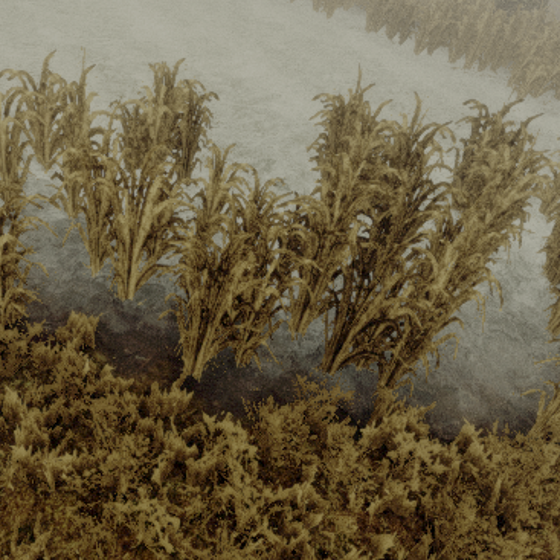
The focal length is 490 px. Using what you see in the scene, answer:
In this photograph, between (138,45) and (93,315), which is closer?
(93,315)

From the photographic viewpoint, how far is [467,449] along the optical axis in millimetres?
5032

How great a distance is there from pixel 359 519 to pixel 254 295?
2041mm

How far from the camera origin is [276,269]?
4.47m

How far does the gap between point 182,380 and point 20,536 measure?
1.71 meters

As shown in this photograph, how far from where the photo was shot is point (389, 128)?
6.71m

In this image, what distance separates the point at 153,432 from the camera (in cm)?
445

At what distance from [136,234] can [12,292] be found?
4.23 ft

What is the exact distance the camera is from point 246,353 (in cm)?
494

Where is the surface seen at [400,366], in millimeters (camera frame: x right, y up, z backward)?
(1134, -809, -5130)

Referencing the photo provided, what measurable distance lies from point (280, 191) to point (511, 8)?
597 inches

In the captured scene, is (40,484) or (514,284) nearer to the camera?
(40,484)

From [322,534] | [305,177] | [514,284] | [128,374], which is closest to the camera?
[322,534]

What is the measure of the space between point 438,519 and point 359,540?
2.10 feet

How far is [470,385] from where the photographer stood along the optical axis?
5.97 metres

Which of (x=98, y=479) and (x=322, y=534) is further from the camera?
(x=322, y=534)

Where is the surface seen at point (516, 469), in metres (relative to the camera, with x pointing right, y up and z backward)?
(1.98, -1.57, -4.77)

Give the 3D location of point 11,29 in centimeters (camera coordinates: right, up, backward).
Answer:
(-654, 607, -1046)

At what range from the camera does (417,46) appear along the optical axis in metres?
14.9

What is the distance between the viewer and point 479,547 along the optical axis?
427cm

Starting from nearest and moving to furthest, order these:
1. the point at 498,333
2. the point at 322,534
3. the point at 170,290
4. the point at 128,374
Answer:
the point at 322,534
the point at 128,374
the point at 170,290
the point at 498,333

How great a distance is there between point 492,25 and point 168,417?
1442 cm

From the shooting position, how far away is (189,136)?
6840mm
